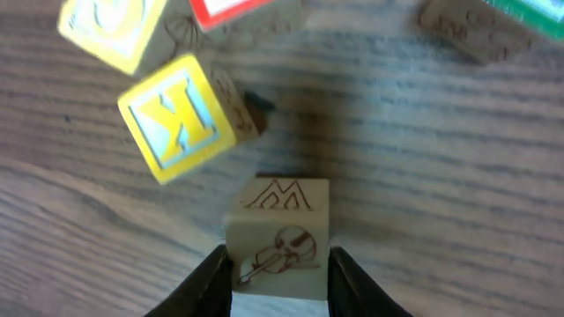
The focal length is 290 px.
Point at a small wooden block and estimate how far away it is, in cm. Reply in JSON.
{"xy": [277, 225], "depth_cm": 8.3}
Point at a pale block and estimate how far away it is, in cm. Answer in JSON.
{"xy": [137, 32], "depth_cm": 8.3}
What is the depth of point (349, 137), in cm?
10.8
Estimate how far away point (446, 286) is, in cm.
10.9
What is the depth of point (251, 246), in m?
0.086
